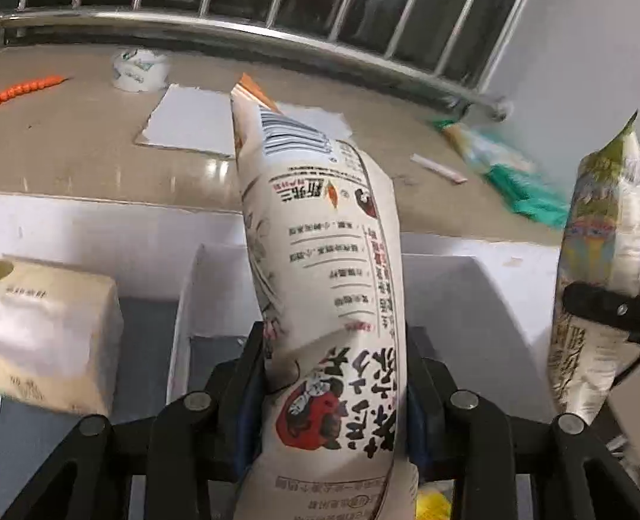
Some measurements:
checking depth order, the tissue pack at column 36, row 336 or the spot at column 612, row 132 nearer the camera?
Comparing the tissue pack at column 36, row 336 with the spot at column 612, row 132, the nearer to the camera is the tissue pack at column 36, row 336.
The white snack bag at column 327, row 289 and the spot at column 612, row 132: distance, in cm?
The distance separating the white snack bag at column 327, row 289 and the spot at column 612, row 132 is roughly 75cm.
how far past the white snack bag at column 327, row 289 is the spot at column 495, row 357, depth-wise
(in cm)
The depth of the spot at column 495, row 357 exceeds that of the white snack bag at column 327, row 289 by 23cm.
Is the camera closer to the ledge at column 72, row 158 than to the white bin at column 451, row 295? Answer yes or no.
Yes
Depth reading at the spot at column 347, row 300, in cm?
The spot at column 347, row 300 appears at a camera distance of 9cm.
